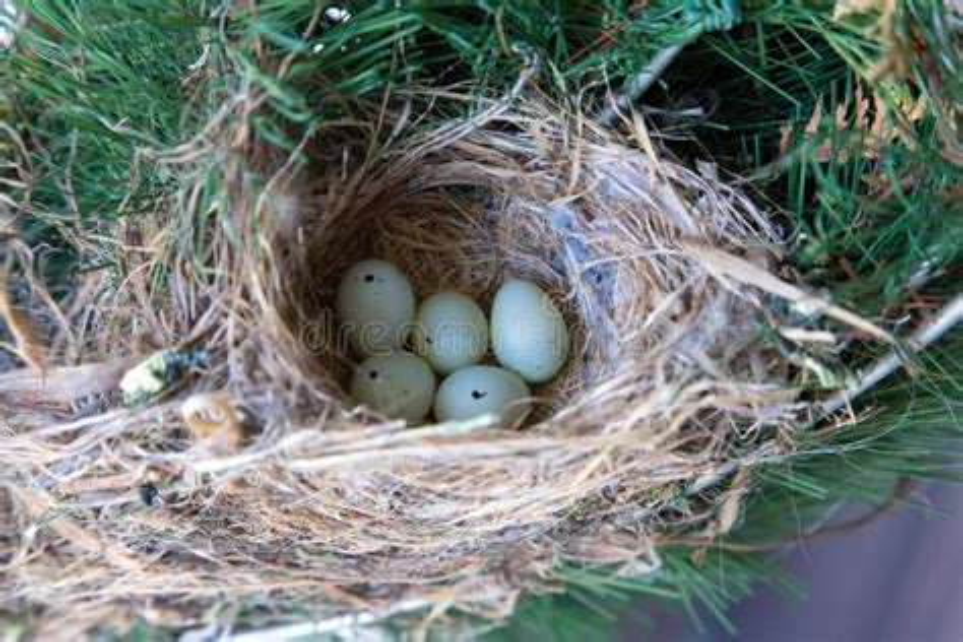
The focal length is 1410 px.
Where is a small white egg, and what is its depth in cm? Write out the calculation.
Pixel: (529, 332)
Endpoints: (510, 279), (545, 380)
Apparent size = sqrt((545 - 510)**2 + (380 - 279)**2) = 107 px
Physical size ~ 1.9 cm
Distance = focal length * physical size / apparent size = 1410 * 1.9 / 107 = 25.0 cm
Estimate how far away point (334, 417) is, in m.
0.206
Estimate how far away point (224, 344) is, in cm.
21.2
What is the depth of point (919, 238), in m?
0.212
